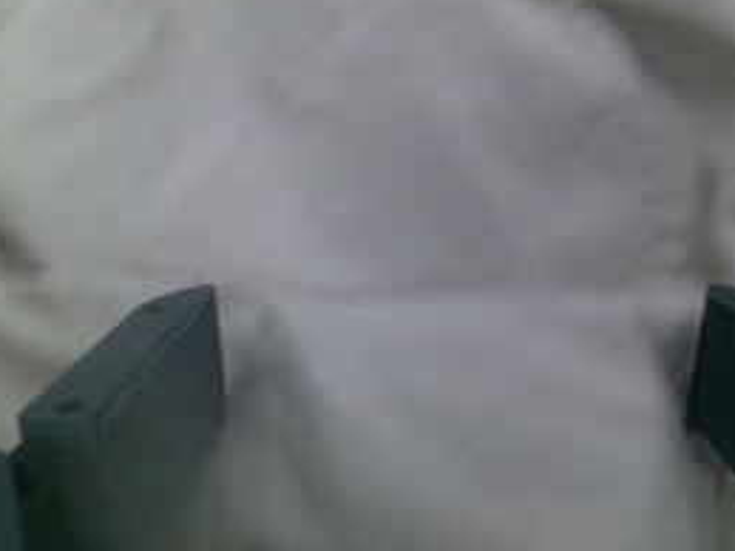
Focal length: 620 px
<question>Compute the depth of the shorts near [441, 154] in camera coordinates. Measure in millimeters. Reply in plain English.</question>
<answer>Approximately 124 millimetres.</answer>
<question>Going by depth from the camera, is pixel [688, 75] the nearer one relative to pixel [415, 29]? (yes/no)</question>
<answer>Yes.</answer>
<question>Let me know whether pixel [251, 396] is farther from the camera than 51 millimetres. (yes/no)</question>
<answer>Yes.</answer>
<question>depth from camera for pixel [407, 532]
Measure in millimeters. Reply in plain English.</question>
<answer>Depth: 86 millimetres.</answer>
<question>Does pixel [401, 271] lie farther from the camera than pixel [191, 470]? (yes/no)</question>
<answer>Yes.</answer>
